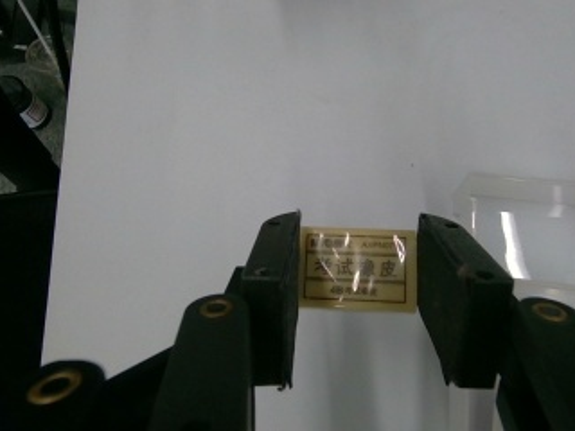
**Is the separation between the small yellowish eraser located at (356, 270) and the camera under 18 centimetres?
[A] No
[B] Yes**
B

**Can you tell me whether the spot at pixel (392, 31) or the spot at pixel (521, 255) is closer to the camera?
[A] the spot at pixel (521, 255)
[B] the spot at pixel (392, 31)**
A

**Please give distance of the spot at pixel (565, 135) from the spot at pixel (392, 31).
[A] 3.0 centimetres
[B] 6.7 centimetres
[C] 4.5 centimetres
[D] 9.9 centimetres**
D

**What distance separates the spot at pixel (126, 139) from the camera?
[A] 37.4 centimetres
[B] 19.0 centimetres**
B

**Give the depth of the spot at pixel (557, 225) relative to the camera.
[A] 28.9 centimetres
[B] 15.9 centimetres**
B

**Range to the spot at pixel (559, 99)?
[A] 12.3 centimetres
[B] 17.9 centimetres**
B

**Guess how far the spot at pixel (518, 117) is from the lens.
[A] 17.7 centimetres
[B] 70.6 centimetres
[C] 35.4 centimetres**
A

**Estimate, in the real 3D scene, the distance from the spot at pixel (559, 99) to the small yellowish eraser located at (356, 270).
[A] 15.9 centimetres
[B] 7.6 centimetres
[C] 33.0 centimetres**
A

